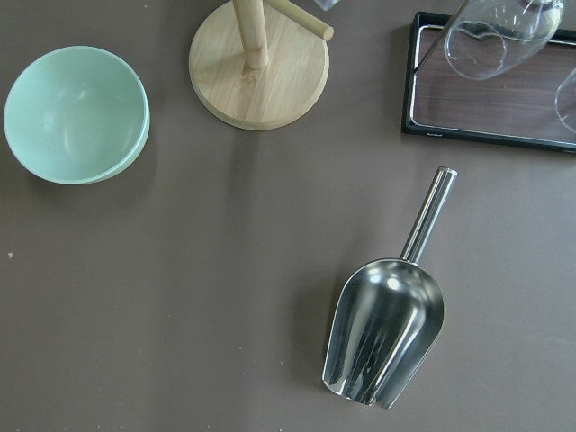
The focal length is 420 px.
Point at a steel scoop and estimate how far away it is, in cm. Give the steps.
Pixel: (385, 337)
Edge pixels: (356, 271), (443, 297)
Span in pixels = √((443 - 356)² + (297 - 271)²) = 91 px
Real span ≈ 8.3 cm
Distance from the camera = focal length · real span / span in pixels = 420 · 8.3 / 91 = 38.3 cm
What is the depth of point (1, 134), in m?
0.444
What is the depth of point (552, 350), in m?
0.416
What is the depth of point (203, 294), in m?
0.423
